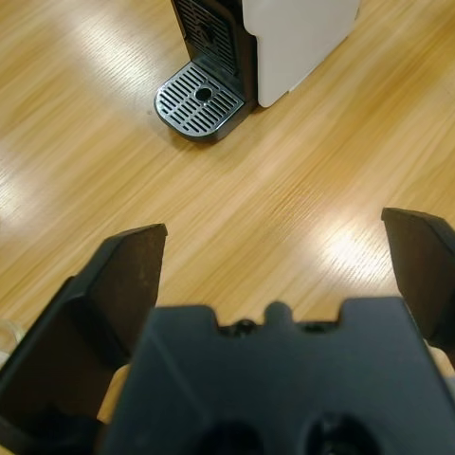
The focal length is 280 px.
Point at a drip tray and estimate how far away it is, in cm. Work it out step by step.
Pixel: (192, 101)
Opposite edges: (167, 82), (223, 126)
Size in pixels = sqrt((223 - 167)^2 + (126 - 82)^2) = 71 px
Actual size: about 8.2 cm
Distance from the camera = focal length * actual size / size in pixels = 280 * 8.2 / 71 = 32.3 cm
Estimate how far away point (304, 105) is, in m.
0.348
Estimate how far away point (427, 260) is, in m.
0.093
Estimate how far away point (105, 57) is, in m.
0.349
